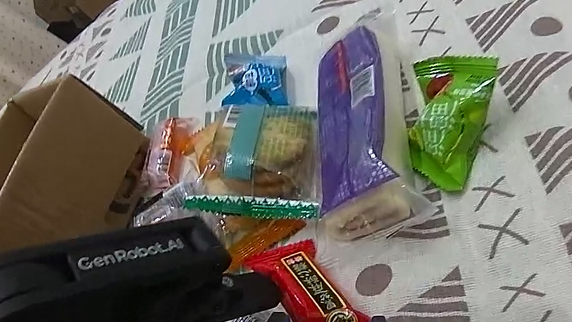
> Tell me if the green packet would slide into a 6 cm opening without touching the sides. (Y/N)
Y
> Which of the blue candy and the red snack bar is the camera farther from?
blue candy
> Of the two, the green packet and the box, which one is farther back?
box
